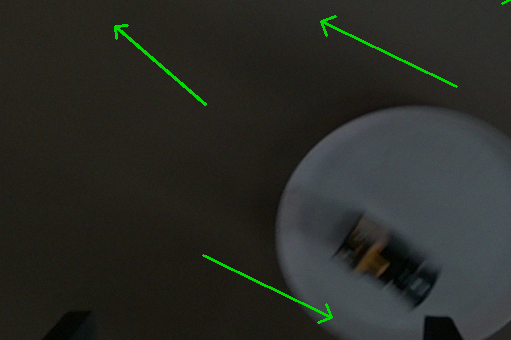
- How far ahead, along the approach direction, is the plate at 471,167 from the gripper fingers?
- 8.7in.
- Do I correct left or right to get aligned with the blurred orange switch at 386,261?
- Right.
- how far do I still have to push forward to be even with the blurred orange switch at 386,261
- 7.9in.
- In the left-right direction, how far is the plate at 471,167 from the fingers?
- Right by 5.1in.
